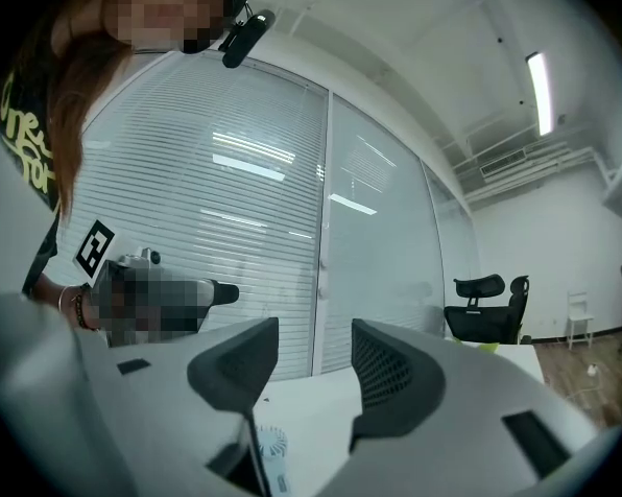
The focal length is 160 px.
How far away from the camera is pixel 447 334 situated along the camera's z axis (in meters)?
0.881

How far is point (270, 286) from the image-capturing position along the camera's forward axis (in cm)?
46.5

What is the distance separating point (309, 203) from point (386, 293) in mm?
524

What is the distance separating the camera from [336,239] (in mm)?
585

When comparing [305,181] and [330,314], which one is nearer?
[330,314]

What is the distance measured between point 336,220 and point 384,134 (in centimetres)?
106.5

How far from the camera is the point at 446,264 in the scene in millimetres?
1046

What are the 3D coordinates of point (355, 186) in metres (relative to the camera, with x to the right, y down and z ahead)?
(0.212, -0.298, 0.704)

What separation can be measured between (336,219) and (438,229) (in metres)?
1.093

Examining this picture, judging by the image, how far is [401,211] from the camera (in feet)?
2.805

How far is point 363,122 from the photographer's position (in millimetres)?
925

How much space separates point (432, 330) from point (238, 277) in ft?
3.857

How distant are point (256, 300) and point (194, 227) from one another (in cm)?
27.8

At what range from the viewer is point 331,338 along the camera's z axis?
493mm

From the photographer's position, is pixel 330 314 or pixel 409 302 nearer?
pixel 330 314

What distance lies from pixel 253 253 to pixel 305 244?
0.581ft

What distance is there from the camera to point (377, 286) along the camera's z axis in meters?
0.640

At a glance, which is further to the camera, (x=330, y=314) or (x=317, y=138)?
(x=317, y=138)

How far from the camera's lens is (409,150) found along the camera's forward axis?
1.211m

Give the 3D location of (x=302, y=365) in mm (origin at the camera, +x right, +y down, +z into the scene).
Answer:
(-32, 389, 454)

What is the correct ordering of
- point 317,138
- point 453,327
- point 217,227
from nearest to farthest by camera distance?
point 217,227, point 317,138, point 453,327

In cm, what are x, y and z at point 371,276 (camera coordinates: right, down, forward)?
(25.3, 11.8, 63.4)

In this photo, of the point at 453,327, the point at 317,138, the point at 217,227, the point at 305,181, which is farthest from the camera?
the point at 453,327
